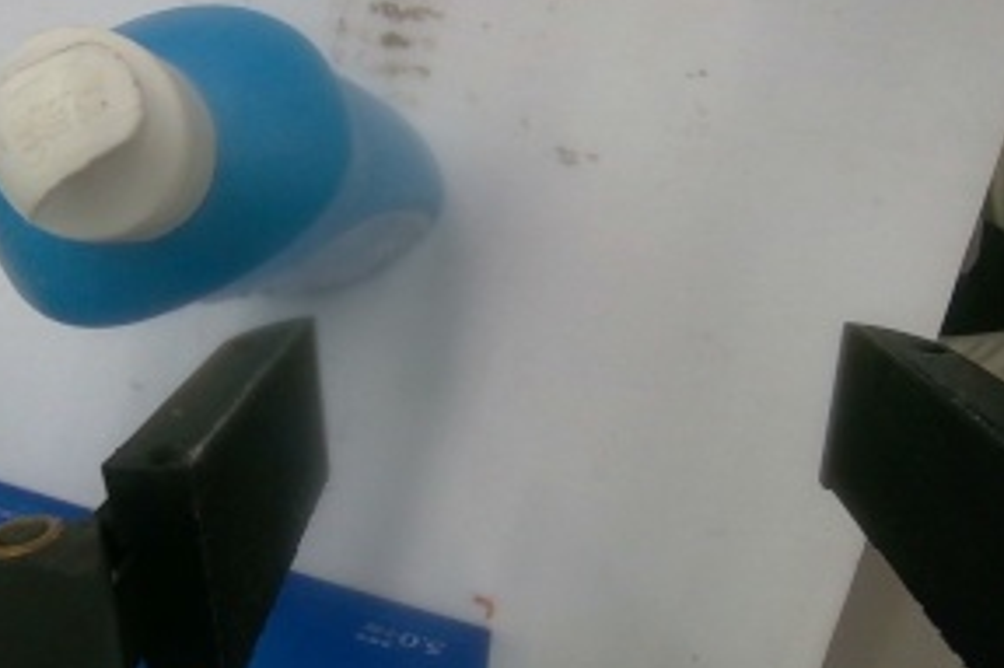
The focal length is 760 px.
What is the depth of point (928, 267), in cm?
29.9
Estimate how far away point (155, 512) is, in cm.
6.9
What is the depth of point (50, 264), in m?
0.140
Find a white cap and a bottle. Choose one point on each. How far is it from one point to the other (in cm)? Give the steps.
White cap: at (96, 124), depth ≈ 10.6 cm
Bottle: at (197, 166), depth ≈ 12.1 cm
Difference across the image ≈ 0.9 cm
Depth difference = 12.1 - 10.6 = 1.5 cm
Straight-line distance = √(difference across the image² + depth difference²) = √(0.9² + 1.5²) = 1.7 cm
